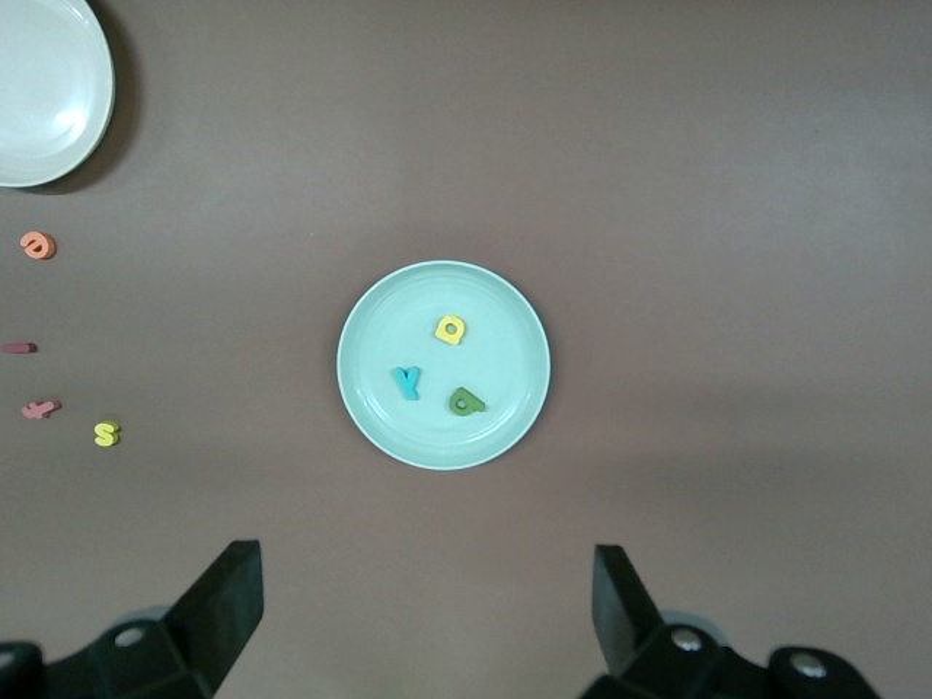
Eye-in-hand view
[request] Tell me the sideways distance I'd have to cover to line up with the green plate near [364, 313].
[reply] Should be 3.3 inches to the left.
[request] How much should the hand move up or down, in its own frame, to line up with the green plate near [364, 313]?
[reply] Moving 2.1 inches up aligns it.
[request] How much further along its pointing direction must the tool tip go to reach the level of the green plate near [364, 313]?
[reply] Around 14.7 inches to go.
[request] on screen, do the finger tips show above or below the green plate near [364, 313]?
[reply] The finger tips appear below the green plate near [364, 313] in the picture.
